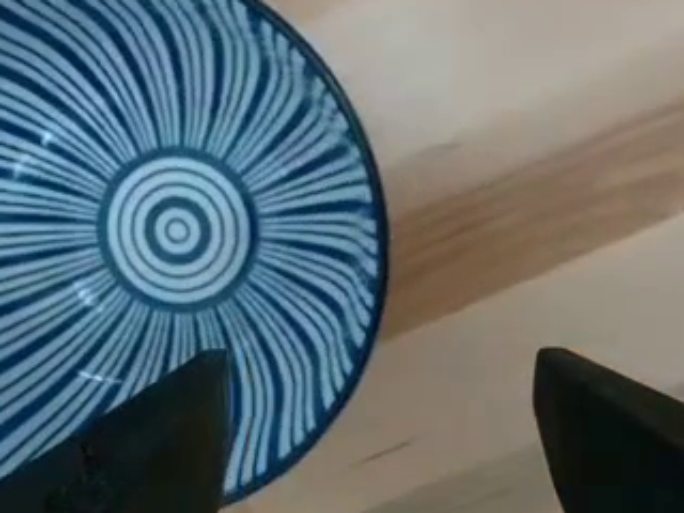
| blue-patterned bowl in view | Y |
